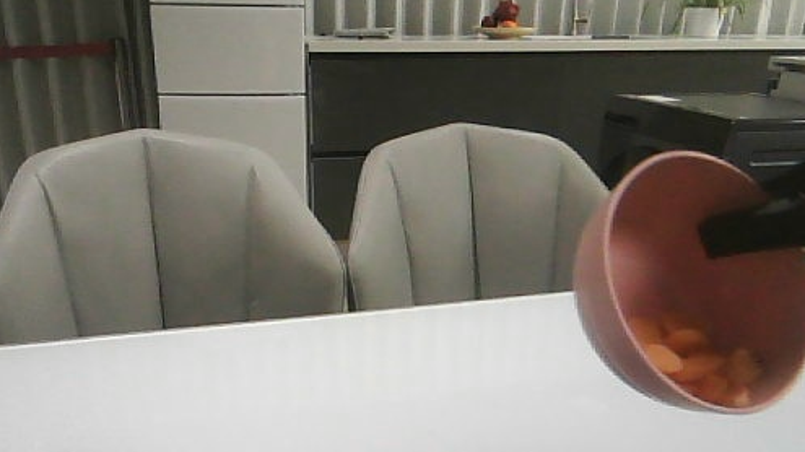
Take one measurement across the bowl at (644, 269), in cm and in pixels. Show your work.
Physical span ≈ 12.8 cm
Edges: (607, 199), (793, 385)
Span in the image = √((793 − 607)² + (385 − 199)²) = 263 px
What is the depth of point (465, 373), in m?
0.811
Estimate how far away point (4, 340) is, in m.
1.006
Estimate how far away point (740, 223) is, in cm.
41.6
